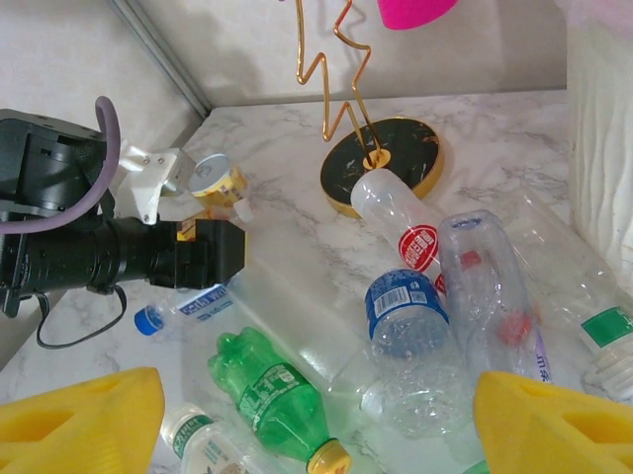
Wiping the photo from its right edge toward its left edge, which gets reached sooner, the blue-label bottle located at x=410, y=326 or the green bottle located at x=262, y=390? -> the blue-label bottle
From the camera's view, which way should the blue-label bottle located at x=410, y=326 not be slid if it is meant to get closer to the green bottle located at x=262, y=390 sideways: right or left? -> right
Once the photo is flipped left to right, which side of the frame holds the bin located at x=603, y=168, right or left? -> left
